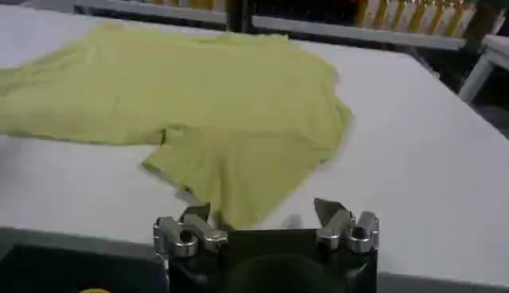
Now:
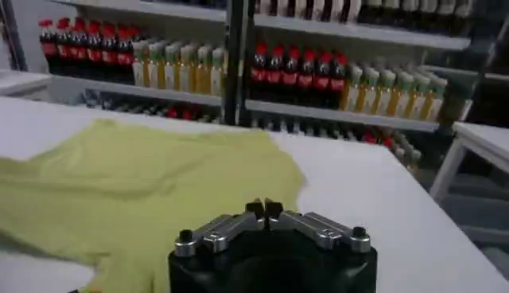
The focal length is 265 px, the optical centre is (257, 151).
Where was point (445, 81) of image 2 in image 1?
out of view
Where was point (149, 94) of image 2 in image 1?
[148, 11]
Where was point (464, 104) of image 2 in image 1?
[502, 13]
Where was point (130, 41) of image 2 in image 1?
out of view
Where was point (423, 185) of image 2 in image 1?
hidden
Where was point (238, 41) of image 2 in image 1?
out of view
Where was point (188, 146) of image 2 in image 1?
[202, 47]
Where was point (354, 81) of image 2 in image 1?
out of view
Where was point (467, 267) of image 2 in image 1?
[499, 151]
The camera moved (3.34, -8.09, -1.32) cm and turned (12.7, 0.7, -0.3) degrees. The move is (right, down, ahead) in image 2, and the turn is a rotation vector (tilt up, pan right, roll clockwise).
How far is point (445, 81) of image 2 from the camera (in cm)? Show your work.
Match in image 1: out of view, so can't triangulate
Estimated depth ~ 112.8 cm
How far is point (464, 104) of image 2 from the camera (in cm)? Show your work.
Match in image 1: (502, 13)
Lens distortion: small
Corrected for the turn = (502, 13) rotated by (-12.7, -0.7, 0.3) degrees = (477, 83)
Disparity in y = 83 - 104 = -21 px
Pixels from centre = 83 - 151 = -68 px
Depth = (focal length * move down - pixels from centre * move ahead) / disparity = (265 * (-8.09) - (-68) * (-1.32)) / (-21) = (-2143.85 - 89.76) / (-21) = -2233.61 / (-21) = 106.4 cm
